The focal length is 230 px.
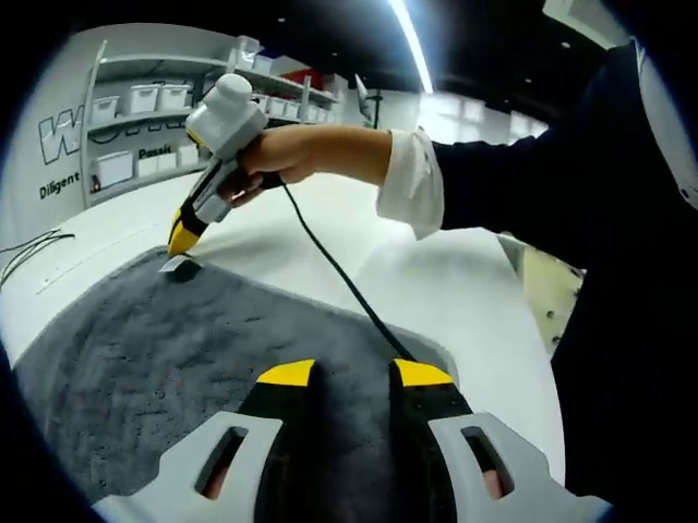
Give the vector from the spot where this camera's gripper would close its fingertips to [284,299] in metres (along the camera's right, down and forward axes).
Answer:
(-0.055, -0.019, 0.063)

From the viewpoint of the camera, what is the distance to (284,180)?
24.5cm

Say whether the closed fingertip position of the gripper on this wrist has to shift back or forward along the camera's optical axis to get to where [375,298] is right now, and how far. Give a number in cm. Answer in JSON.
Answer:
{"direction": "forward", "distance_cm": 8.0}

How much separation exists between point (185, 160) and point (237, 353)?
2.647 meters

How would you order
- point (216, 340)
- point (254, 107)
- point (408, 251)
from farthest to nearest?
point (408, 251) > point (254, 107) > point (216, 340)

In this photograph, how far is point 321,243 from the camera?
0.964 feet

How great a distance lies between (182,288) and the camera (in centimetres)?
17.5

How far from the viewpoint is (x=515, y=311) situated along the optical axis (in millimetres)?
201

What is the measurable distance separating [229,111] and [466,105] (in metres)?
6.161

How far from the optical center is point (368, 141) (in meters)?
0.215

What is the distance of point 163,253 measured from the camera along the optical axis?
0.218m

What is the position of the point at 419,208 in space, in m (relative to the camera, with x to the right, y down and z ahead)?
(0.070, -0.056, 0.233)

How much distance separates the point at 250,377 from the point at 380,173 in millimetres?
218

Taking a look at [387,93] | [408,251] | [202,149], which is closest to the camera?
[408,251]

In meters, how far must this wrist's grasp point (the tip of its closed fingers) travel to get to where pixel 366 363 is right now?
0.025

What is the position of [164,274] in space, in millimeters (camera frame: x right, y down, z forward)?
(-202, 13, 188)

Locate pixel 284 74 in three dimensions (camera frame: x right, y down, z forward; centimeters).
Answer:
(-118.8, -324.3, 290.7)

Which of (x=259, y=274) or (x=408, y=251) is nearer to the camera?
(x=259, y=274)

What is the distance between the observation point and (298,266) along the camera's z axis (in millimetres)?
237

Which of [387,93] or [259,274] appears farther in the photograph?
[387,93]

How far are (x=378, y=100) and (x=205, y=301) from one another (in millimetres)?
2193

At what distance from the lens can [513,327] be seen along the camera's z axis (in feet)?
0.586

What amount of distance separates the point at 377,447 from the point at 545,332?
6.690 ft

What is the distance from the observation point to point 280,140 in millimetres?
199

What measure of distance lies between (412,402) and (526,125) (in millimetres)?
6470

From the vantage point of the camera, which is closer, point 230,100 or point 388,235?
point 230,100

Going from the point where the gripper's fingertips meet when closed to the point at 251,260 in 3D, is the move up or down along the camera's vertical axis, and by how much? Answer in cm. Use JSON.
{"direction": "up", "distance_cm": 5.2}
